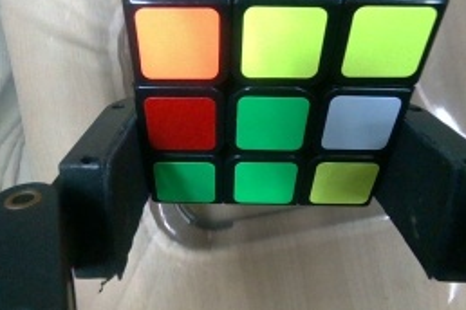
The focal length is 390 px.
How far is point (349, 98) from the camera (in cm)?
8.2
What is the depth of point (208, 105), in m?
0.08
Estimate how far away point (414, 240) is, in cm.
8.2
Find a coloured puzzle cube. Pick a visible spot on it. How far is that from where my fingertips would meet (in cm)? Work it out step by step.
Where the fingertips would meet: pixel (252, 128), depth ≈ 11.2 cm
Coloured puzzle cube: pixel (284, 15), depth ≈ 7.2 cm
Ahead = object depth - fingertip depth = 7.2 - 11.2 = -4.0 cm
Right of the fingertips ≈ 0.3 cm
Down from the fingertips ≈ -2.3 cm
Distance = sqrt(ahead^2 + right^2 + down^2) = sqrt((-4.0)^2 + 0.3^2 + (-2.3)^2) = 4.6 cm
